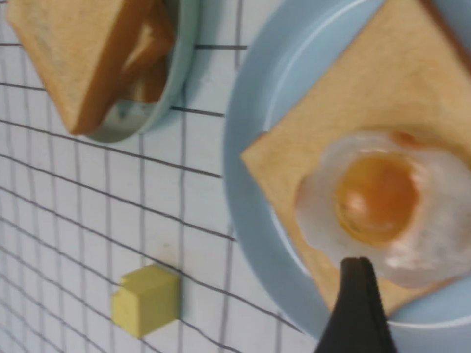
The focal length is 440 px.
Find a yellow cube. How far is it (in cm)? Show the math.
Location: (146, 298)
Opposite edges: (112, 317), (178, 281)
Size in the image = sqrt((178 - 112)^2 + (317 - 281)^2) = 75 px
Real size ≈ 5.7 cm
Depth = focal length * real size / size in the image = 440 * 5.7 / 75 = 33.4 cm
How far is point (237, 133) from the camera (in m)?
0.255
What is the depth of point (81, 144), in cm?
39.1
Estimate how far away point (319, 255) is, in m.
0.224
